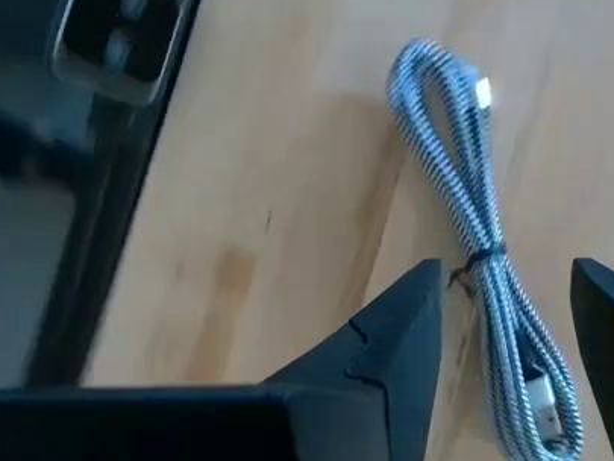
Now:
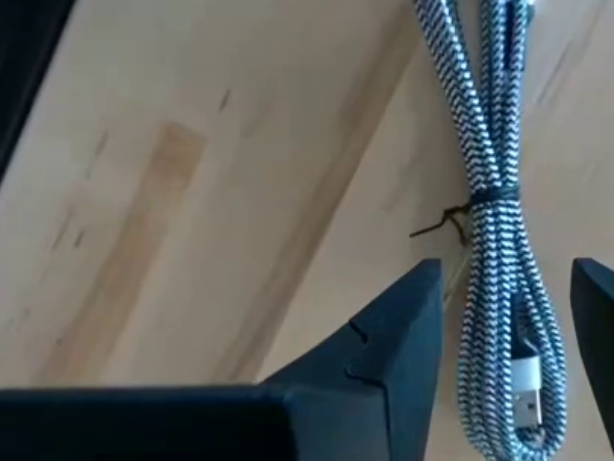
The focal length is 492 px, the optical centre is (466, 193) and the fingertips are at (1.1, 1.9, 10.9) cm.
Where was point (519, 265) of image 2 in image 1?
[517, 305]
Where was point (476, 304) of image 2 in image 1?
[489, 341]
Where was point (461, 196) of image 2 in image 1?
[461, 260]
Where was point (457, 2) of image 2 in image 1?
[430, 118]
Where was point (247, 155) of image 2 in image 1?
[290, 260]
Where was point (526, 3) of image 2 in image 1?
[481, 108]
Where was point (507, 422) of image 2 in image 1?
[532, 434]
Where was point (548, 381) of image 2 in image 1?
[560, 396]
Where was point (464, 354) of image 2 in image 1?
[487, 384]
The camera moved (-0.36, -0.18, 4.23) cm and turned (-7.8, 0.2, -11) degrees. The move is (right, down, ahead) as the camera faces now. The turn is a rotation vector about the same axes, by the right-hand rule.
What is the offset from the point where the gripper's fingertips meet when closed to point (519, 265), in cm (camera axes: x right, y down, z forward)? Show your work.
Match in image 1: (517, 305)
Lens distortion: small
Without the rotation = (517, 305) rotated by (7.8, -0.2, 11) degrees = (499, 244)
Parallax in y = 244 - 265 = -21 px
Pixels from centre = 244 - 193 = 51 px
Depth = (focal length × move down - pixels from centre × move ahead) / parallax = (492 × (-0.18) - 51 × 4.23) / (-21) = (-88.56 - 215.73) / (-21) = -304.29 / (-21) = 14.5 cm
Right of the camera = (x - centre x) × depth / focal length = (519 - 466) × 14.5 / 492 = 1.6 cm
Down from the camera = (y - centre y) × depth / focal length = (265 - 193) × 14.5 / 492 = 2.1 cm
From the fingertips = (right, down, depth) - fingertips = (1.6, 2.1, 14.5) - (1.1, 1.9, 10.9) = (0.5, 0.2, 3.6) cm
Is that point where the fingertips would close? no
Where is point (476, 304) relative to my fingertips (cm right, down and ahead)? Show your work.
Match in image 1: (489, 341)
Lens distortion: small
Without the rotation = (489, 341) rotated by (7.8, -0.2, 11) degrees = (465, 272)
Parallax in y = 272 - 304 = -32 px
Pixels from centre = 272 - 193 = 79 px
Depth = (focal length × move down - pixels from centre × move ahead) / parallax = (492 × (-0.18) - 79 × 4.23) / (-32) = (-88.56 - 334.17) / (-32) = -422.73 / (-32) = 13.2 cm
Right of the camera = (x - centre x) × depth / focal length = (476 - 466) × 13.2 / 492 = 0.3 cm
Down from the camera = (y - centre y) × depth / focal length = (304 - 193) × 13.2 / 492 = 3.0 cm
From the fingertips = (right, down, depth) - fingertips = (0.3, 3.0, 13.2) - (1.1, 1.9, 10.9) = (-0.8, 1.1, 2.3) cm
Is that point where the fingertips would close? no
